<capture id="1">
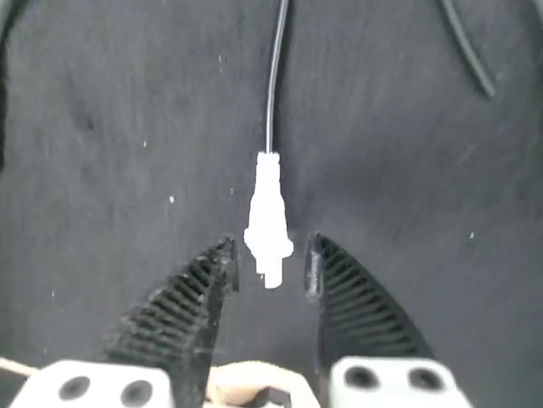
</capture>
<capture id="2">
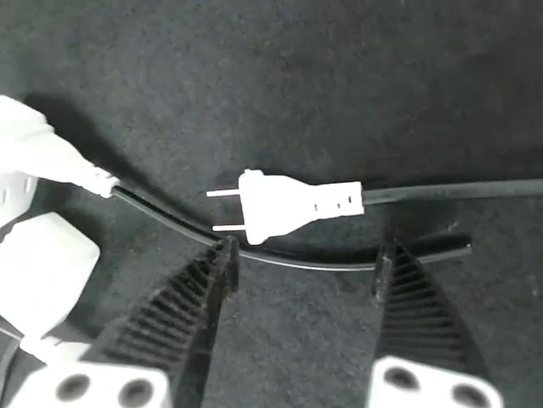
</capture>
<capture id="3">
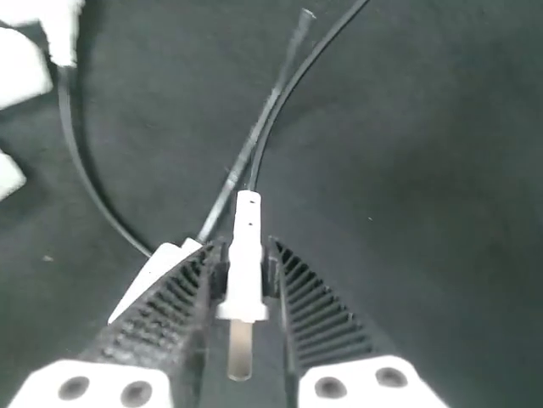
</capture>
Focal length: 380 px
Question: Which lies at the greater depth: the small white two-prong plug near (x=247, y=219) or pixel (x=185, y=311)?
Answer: The small white two-prong plug near (x=247, y=219)

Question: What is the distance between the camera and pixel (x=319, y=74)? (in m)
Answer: Around 0.218 metres

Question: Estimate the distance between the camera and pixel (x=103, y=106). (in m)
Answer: Around 0.223 metres

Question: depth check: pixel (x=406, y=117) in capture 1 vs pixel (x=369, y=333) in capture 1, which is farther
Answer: Pixel (x=406, y=117) in capture 1

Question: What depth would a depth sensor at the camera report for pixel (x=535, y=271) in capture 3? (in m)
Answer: Around 0.200 metres

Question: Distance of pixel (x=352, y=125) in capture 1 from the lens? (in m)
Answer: Around 0.145 metres

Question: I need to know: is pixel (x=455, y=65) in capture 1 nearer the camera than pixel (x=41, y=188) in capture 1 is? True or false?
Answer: True

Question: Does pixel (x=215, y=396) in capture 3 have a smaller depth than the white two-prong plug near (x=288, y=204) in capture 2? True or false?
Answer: False

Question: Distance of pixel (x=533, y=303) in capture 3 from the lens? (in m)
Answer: Around 0.198 metres

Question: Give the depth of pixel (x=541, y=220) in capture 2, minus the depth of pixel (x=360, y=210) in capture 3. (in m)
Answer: -0.096 metres

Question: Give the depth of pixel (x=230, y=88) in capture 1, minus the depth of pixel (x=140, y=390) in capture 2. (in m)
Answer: 0.066 metres

